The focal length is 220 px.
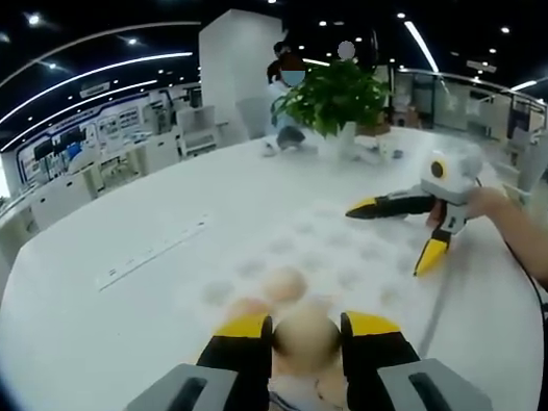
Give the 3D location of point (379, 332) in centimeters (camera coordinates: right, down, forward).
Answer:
(4.3, 5.4, 7.3)

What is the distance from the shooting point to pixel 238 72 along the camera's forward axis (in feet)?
8.87

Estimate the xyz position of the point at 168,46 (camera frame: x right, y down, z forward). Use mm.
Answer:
(-2291, -3241, 3266)

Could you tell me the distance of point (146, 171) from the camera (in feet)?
7.68

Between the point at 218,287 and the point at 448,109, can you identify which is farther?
the point at 448,109

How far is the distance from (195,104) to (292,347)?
556.9cm

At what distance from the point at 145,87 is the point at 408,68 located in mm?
6536

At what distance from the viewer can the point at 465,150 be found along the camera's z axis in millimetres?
208

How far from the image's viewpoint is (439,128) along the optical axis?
4309mm

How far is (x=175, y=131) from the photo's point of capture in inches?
94.54

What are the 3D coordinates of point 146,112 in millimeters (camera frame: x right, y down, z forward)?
(-3234, -2283, 4476)

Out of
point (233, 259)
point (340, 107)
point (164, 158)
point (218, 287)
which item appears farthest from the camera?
point (164, 158)

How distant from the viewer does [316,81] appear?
0.62m

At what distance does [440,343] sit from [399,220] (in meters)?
0.20

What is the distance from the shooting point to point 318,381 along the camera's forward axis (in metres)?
0.12

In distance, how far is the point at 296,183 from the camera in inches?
21.35

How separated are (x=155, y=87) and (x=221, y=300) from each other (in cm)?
585.5

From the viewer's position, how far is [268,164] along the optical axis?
0.72 meters

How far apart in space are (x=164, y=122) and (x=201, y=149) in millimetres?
956

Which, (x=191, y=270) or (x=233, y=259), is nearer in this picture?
(x=233, y=259)

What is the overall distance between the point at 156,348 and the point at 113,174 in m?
5.13

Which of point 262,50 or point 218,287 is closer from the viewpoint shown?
point 218,287

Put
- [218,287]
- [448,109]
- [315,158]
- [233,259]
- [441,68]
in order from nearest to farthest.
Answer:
[218,287], [233,259], [315,158], [441,68], [448,109]
